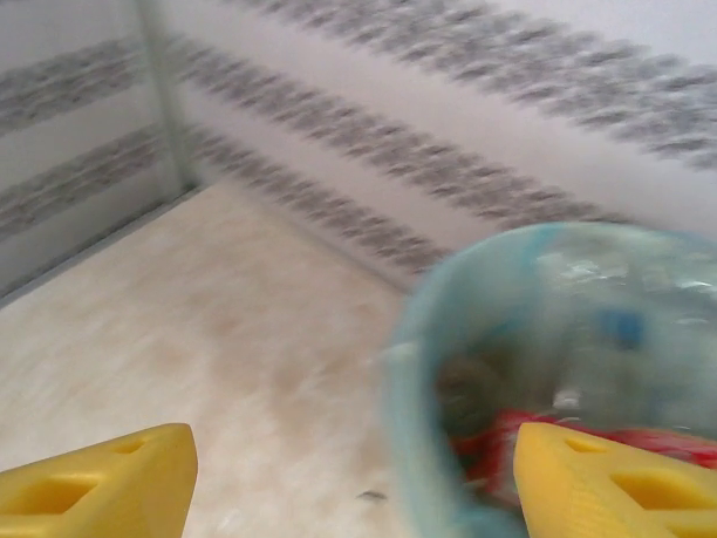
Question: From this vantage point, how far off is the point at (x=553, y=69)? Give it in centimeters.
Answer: The point at (x=553, y=69) sits about 38.3 centimeters away.

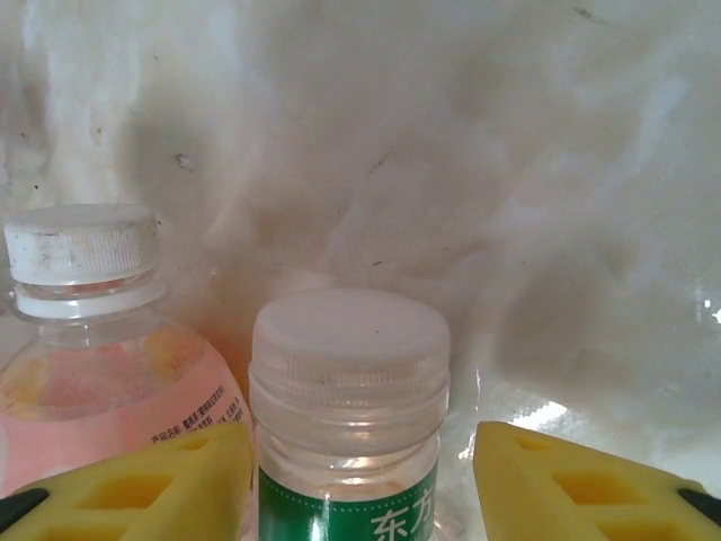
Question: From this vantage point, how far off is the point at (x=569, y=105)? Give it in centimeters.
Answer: The point at (x=569, y=105) sits about 8.7 centimeters away.

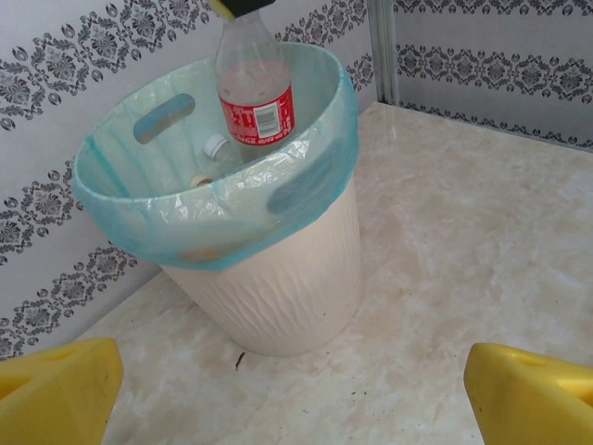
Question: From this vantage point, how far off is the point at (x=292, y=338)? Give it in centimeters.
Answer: The point at (x=292, y=338) sits about 42.9 centimeters away.

